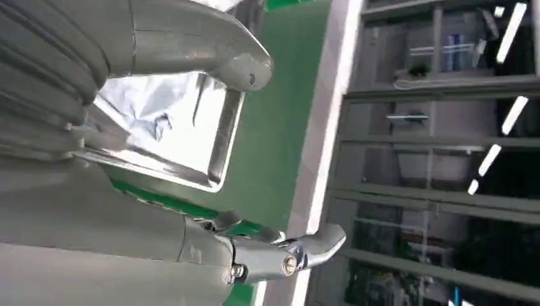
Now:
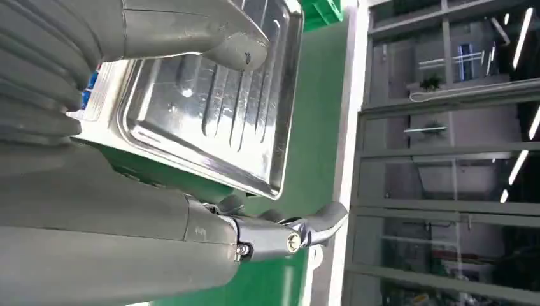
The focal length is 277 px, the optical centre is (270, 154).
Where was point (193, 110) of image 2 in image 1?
moved
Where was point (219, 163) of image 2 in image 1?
moved
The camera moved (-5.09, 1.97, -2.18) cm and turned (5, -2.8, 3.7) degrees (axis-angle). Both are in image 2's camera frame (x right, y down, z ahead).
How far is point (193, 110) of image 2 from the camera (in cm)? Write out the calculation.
Match in image 1: it moved, so can't triangulate
Depth: about 25.4 cm
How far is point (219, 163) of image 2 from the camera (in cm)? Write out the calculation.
Match in image 1: it moved, so can't triangulate
Depth: about 27.6 cm
